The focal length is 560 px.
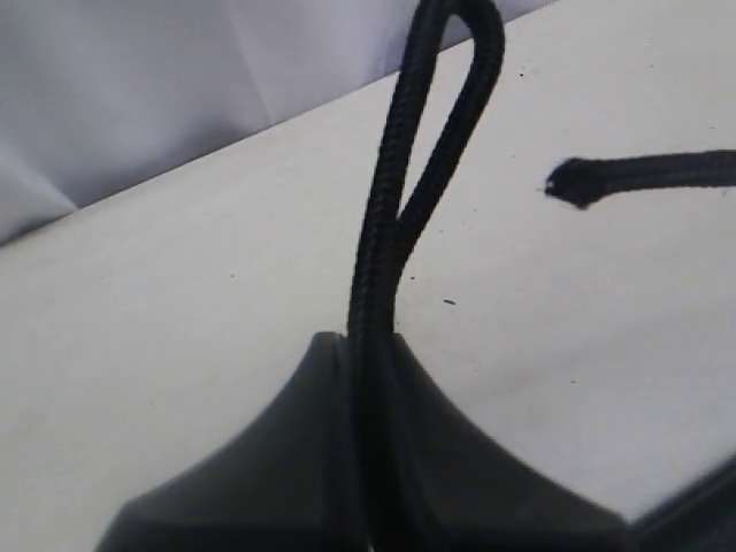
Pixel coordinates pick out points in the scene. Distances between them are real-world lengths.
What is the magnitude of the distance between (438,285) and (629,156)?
0.114 meters

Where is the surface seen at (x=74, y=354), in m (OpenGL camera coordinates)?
(-0.141, -0.050, -0.276)

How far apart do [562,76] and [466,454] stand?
29.0 centimetres

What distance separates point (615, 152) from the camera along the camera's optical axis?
0.279 meters

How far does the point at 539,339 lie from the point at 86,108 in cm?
24.6

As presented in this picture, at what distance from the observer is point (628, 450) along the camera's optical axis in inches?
7.98

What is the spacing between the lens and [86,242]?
318 mm

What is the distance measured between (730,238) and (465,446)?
0.219 metres

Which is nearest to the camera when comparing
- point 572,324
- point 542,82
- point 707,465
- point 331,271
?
point 707,465

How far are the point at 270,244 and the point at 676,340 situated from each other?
0.614 feet

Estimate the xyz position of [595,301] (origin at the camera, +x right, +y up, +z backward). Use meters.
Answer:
(0.095, -0.021, -0.236)

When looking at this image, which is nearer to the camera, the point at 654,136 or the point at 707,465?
the point at 707,465

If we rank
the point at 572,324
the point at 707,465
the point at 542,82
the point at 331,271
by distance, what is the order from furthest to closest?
the point at 542,82, the point at 331,271, the point at 572,324, the point at 707,465

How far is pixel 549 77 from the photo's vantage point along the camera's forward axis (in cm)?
31.8

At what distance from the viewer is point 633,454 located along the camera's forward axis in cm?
20.2

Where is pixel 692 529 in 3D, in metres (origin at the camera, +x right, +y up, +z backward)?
(0.106, -0.091, -0.186)

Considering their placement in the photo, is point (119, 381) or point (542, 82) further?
point (542, 82)

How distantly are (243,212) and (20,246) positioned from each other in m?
0.133

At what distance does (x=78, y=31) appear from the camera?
26.2cm

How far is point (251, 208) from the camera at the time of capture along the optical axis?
308 millimetres

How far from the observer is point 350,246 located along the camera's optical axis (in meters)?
0.280

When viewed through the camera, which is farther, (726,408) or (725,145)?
(725,145)

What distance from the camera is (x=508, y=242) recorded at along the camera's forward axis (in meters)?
0.262
